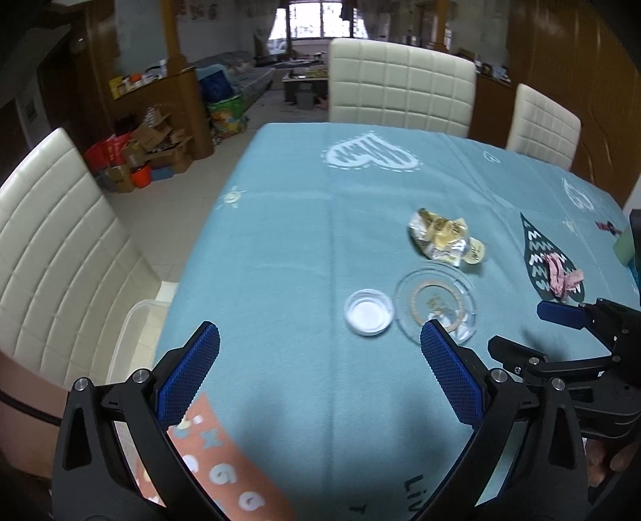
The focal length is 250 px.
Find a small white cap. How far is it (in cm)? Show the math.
Pixel: (369, 313)
Opposite edges: (344, 312), (394, 312)
Size in pixels = 394 - 344 = 50 px
Real size ≈ 4.4 cm
Depth = focal length · real size / size in pixels = 250 · 4.4 / 50 = 22.0 cm
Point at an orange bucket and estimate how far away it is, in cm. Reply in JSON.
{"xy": [140, 176], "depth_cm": 167.1}
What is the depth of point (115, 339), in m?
0.400
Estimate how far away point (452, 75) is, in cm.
43.9
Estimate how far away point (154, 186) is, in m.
1.733
